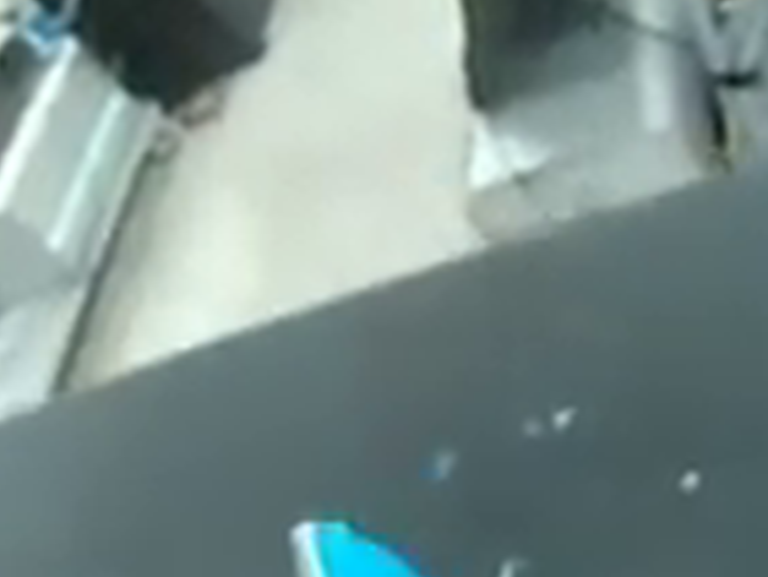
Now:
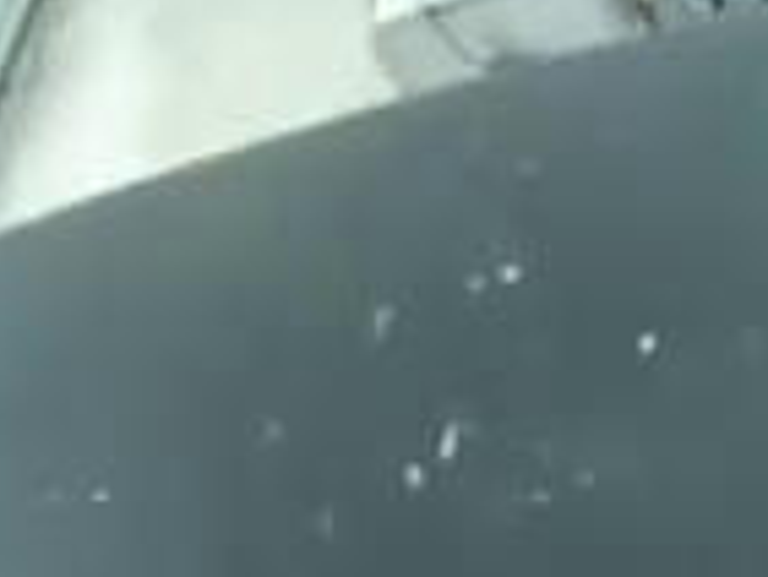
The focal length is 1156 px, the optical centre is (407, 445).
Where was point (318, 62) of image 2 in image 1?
[415, 229]
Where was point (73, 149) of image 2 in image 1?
[179, 315]
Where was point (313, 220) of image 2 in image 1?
[387, 369]
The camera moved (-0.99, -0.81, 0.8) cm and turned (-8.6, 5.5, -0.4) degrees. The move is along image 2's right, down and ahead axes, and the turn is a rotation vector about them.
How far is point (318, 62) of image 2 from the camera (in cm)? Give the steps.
Match in image 1: (415, 229)
Lens distortion: too large to triangulate
Estimated depth ~ 148.6 cm
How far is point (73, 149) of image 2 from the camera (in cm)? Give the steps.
Match in image 1: (179, 315)
Lens distortion: too large to triangulate
Estimated depth ~ 169.6 cm
